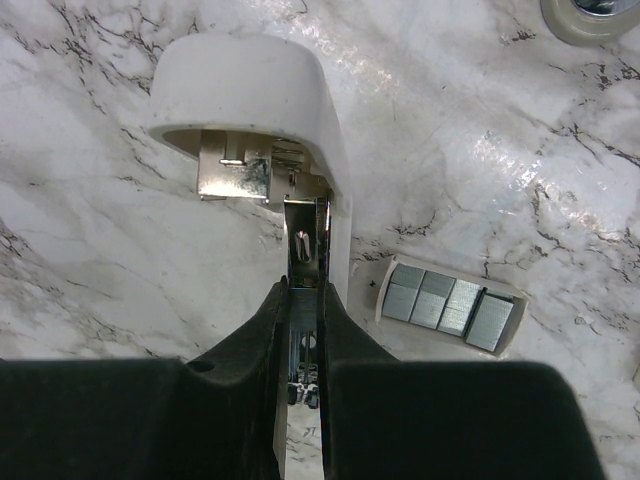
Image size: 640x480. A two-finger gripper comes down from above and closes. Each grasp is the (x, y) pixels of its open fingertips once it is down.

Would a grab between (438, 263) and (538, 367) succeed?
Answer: No

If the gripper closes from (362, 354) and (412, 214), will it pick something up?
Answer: Yes

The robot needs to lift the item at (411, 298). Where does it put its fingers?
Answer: [[363, 238], [522, 356]]

